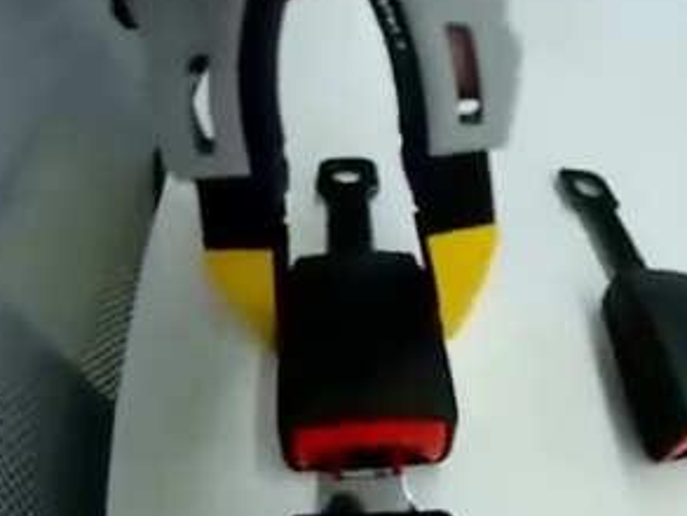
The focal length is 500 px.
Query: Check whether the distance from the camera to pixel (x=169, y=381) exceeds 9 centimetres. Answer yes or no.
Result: Yes
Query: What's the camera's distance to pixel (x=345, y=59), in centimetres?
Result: Around 34.1 centimetres.
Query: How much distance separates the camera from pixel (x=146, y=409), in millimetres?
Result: Close to 158 millimetres.
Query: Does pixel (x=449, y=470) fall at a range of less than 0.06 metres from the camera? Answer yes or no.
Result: No
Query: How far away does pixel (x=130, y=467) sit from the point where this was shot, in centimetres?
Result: 14.3 centimetres, roughly.
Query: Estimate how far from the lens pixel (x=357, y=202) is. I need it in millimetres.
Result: Depth: 219 millimetres.
